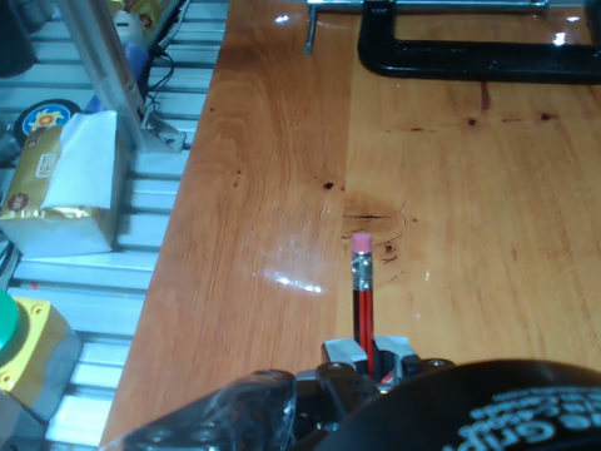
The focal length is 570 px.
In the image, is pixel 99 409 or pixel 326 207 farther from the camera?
pixel 326 207

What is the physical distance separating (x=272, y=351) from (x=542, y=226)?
0.260 m

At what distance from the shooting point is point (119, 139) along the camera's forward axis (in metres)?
0.548

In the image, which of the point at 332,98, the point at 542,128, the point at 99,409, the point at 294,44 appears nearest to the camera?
the point at 99,409

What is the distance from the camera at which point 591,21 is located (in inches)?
26.59

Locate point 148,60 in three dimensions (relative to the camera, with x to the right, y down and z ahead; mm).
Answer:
(-184, -199, 678)

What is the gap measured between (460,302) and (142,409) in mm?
262

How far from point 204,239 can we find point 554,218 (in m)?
0.310

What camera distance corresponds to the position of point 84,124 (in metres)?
0.535

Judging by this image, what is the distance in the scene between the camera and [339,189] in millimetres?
545

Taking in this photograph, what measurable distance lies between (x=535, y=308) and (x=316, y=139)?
0.262m

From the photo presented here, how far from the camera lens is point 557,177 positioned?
21.27 inches

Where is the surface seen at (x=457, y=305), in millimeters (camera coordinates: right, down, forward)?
(126, 64, 464)

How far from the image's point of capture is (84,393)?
433mm

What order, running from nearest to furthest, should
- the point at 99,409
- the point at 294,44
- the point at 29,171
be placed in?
the point at 99,409 < the point at 29,171 < the point at 294,44

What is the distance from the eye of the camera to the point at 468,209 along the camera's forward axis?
522mm

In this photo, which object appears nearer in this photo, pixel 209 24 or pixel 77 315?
pixel 77 315

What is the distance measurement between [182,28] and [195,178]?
269 mm

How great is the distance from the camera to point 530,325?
450 mm

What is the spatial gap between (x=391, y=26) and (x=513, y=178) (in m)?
0.249

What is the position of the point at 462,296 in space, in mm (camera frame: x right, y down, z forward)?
(131, 57, 468)

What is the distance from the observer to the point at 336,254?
0.499 meters

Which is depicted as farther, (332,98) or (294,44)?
(294,44)
